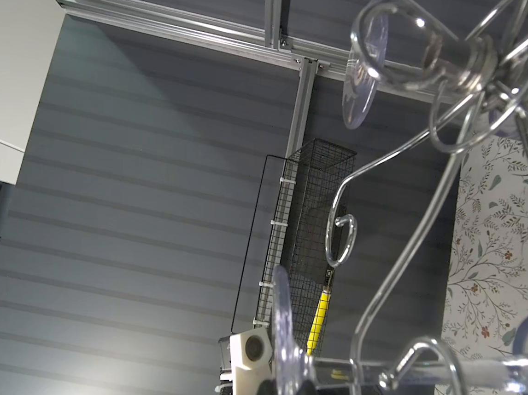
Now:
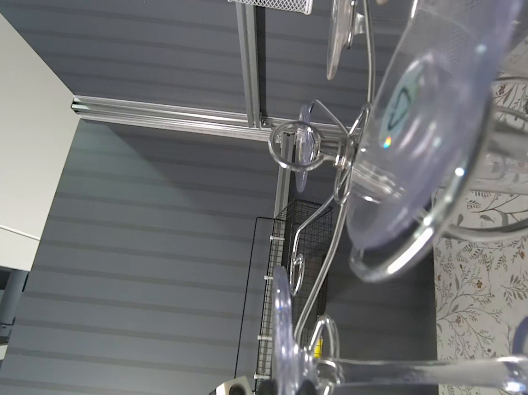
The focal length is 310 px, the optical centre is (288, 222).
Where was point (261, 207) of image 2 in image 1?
[273, 143]
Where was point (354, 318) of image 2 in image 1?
[357, 272]
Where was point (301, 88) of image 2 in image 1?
[332, 2]
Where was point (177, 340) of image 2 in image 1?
[174, 277]
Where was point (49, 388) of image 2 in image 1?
[40, 313]
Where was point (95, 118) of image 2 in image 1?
[84, 16]
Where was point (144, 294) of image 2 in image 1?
[140, 227]
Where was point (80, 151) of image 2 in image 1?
[66, 56]
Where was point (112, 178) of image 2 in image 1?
[104, 92]
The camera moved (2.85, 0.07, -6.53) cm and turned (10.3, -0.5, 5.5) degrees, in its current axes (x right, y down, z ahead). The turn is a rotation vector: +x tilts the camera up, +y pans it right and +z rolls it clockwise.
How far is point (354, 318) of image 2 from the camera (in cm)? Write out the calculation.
Match in image 1: (357, 272)
Lens distortion: small, but non-square pixels can throw off triangulation
Estimated depth ≈ 73.1 cm
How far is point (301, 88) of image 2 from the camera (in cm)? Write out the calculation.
Match in image 1: (332, 2)
Lens distortion: small, but non-square pixels can throw off triangulation
Estimated depth ≈ 70.7 cm
